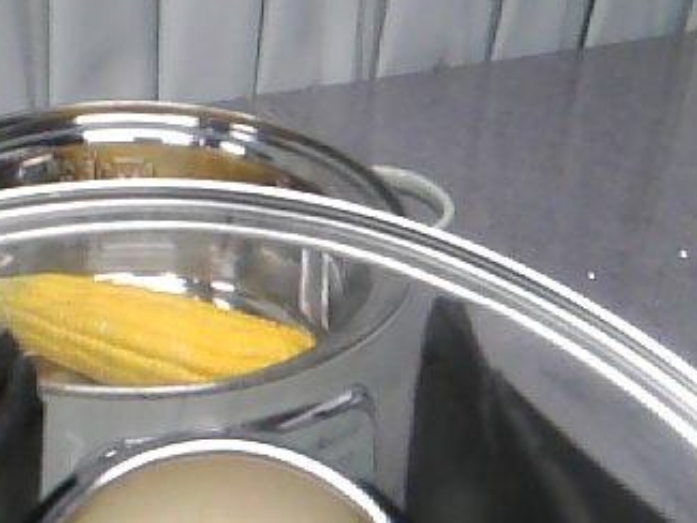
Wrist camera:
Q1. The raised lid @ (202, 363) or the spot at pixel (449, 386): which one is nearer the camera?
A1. the spot at pixel (449, 386)

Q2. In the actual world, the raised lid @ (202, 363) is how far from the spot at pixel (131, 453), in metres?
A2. around 0.338 m

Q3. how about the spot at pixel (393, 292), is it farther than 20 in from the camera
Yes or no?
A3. no

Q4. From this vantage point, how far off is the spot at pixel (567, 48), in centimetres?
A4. around 109.9 cm

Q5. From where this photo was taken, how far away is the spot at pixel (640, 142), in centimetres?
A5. around 90.5 cm

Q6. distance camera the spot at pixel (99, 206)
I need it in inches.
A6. around 7.1 in

